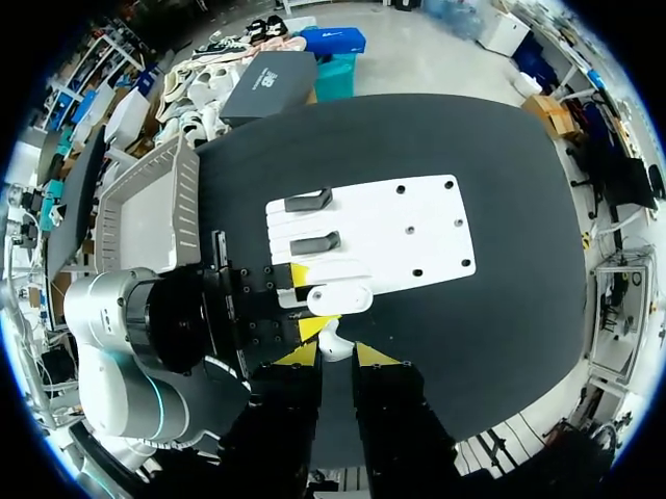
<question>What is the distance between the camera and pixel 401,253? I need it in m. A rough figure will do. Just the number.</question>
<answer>0.30</answer>
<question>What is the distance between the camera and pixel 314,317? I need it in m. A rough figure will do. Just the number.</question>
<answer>0.17</answer>
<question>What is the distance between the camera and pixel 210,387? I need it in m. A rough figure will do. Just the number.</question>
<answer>0.32</answer>
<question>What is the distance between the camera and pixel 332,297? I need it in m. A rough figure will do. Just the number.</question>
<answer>0.16</answer>
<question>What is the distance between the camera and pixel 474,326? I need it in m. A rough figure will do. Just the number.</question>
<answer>0.29</answer>
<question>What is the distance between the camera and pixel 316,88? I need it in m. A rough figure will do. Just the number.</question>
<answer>0.86</answer>
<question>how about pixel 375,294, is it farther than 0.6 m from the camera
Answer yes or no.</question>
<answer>No.</answer>
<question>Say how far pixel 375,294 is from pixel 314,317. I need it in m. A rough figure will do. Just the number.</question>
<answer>0.15</answer>
